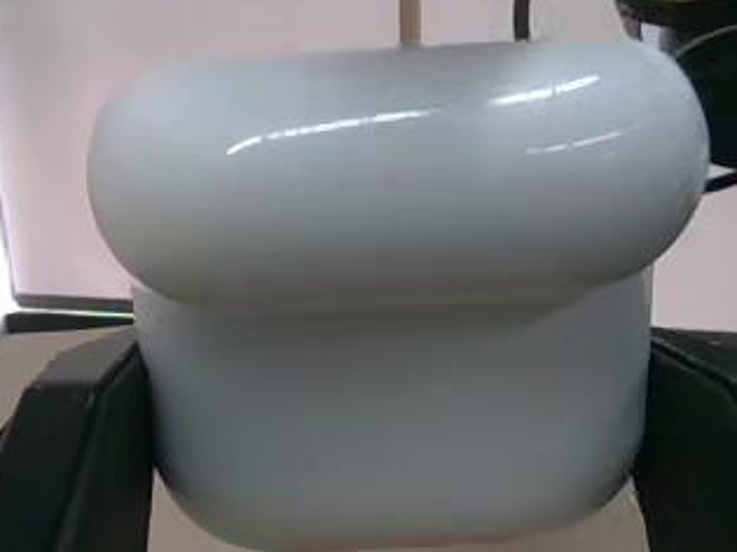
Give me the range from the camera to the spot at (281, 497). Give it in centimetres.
Roughly 8.8 centimetres.
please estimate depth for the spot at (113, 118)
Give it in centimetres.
It's 7.9 centimetres away.
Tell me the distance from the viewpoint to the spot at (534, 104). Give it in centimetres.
It's 7.6 centimetres away.
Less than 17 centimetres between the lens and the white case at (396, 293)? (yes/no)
Yes.
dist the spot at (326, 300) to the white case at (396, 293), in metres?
Best guess: 0.006 metres.
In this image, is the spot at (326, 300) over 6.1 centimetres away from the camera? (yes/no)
Yes.
